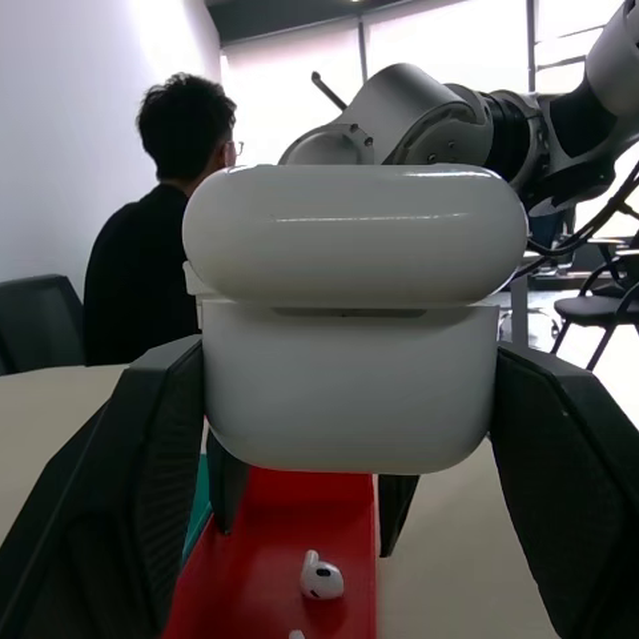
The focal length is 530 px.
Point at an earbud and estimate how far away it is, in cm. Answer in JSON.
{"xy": [324, 582], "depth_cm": 25.2}
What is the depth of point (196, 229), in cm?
8.1
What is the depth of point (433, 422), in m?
0.086
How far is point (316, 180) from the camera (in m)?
0.080
